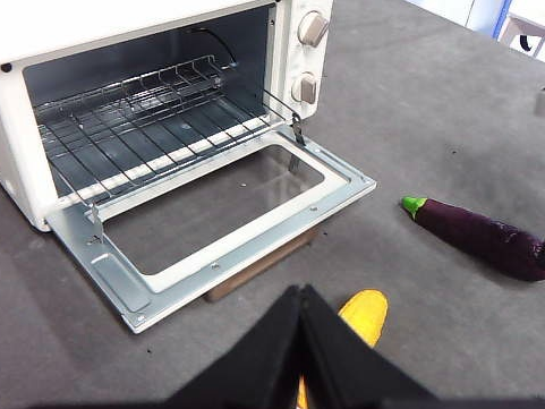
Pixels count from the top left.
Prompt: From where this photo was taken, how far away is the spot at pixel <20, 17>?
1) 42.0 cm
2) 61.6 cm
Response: 1)

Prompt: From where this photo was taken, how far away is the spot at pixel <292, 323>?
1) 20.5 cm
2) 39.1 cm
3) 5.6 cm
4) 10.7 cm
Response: 4)

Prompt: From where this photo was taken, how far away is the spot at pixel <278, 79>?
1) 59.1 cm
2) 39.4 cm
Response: 1)

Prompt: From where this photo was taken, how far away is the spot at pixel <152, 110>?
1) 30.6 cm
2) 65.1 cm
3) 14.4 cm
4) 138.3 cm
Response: 2)

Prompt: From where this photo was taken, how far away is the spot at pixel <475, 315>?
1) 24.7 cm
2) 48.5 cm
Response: 2)

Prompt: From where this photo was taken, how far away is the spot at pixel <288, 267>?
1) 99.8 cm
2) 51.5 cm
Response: 2)

